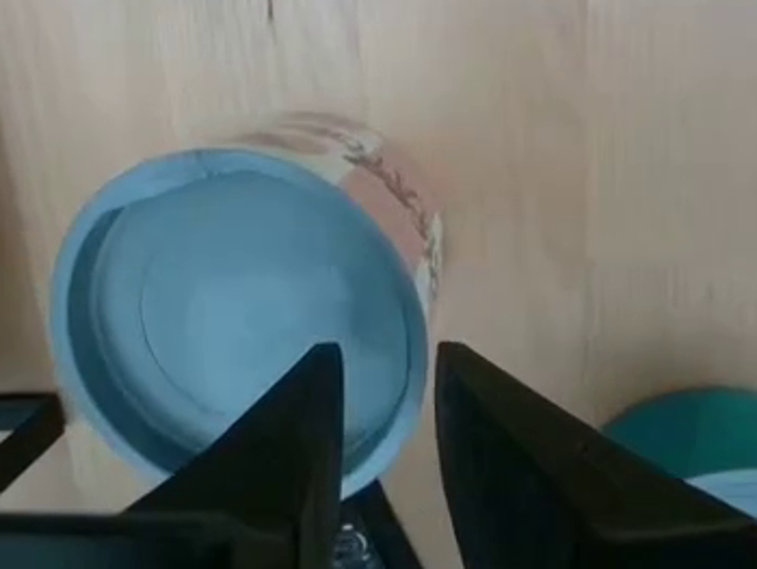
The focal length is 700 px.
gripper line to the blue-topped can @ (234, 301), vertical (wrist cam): Up 0.3 inches
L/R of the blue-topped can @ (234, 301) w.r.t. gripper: Left
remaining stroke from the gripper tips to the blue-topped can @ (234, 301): 0.4 inches
